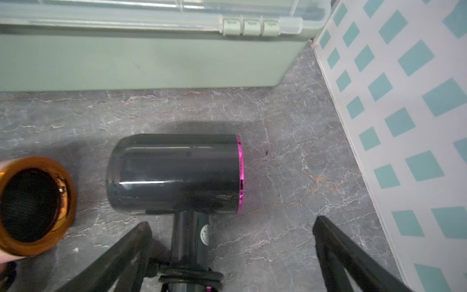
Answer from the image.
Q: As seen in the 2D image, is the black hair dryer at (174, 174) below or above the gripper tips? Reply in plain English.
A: The black hair dryer at (174, 174) appears above the gripper tips in the 2D image.
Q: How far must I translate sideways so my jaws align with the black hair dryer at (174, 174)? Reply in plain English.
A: 0.048m to the left, more or less.
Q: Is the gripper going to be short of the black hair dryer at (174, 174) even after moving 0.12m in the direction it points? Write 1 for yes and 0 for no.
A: 0
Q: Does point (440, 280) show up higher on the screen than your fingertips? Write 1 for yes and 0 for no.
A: 0.
